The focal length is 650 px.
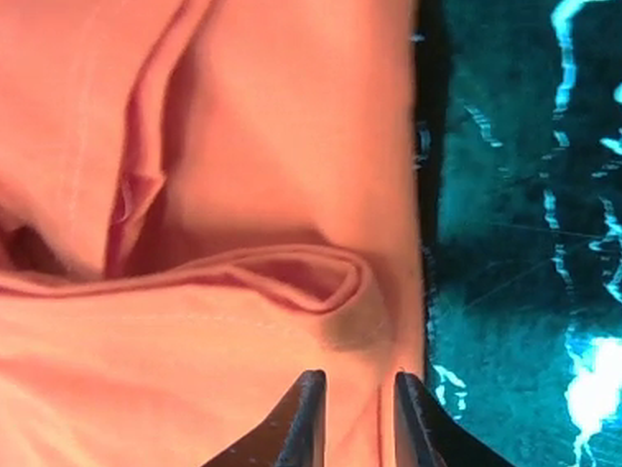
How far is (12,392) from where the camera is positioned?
0.22 m

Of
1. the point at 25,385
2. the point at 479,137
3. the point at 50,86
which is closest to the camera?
the point at 479,137

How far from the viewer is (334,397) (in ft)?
0.55

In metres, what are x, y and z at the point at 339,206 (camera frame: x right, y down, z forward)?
(0.007, -0.006, 0.157)

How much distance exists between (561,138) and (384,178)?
40 millimetres

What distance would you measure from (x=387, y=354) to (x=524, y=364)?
0.114 feet

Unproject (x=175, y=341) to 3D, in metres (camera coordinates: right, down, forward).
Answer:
(-0.038, 0.031, 0.185)

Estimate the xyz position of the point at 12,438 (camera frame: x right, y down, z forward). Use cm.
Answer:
(-10.7, 7.4, 23.3)

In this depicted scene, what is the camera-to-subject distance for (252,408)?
18.6 cm

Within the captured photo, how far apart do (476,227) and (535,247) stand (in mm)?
15

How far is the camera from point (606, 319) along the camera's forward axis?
14.4 centimetres

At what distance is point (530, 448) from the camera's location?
0.16m

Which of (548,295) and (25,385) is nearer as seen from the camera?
(548,295)

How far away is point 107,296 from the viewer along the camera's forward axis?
181 mm

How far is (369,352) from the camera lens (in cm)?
16.1

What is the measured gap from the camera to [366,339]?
16.0 centimetres

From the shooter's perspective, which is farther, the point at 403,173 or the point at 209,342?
the point at 209,342

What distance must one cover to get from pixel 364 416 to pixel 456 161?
0.233ft

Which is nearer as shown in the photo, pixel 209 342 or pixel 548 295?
pixel 548 295

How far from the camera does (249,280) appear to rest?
167 millimetres

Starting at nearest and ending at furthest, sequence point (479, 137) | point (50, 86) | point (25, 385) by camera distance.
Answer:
point (479, 137) → point (50, 86) → point (25, 385)

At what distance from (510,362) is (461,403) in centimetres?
2.0

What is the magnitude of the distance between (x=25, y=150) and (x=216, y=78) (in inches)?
2.22
